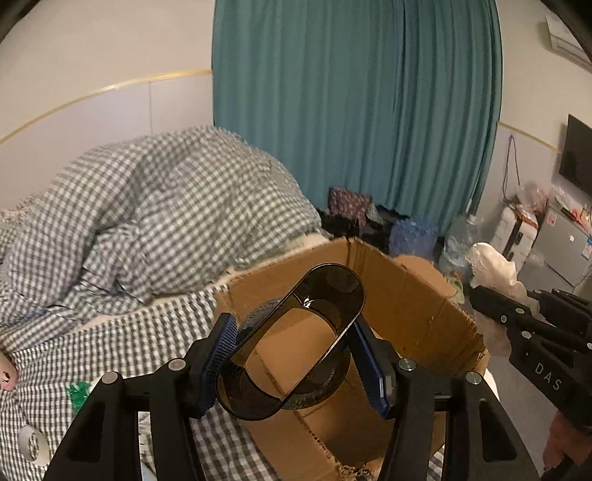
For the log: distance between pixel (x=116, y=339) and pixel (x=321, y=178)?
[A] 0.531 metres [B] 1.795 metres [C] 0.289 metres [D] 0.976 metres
B
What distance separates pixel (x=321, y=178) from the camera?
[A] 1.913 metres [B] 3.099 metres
A
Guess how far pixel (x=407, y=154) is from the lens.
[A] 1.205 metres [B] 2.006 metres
B
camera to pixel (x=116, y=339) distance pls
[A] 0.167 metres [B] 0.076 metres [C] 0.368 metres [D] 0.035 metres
C
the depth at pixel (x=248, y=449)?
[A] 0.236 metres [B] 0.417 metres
A
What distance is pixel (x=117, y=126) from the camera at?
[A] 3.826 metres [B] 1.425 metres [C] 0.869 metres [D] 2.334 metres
C
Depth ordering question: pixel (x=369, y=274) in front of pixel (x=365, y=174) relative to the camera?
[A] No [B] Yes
B
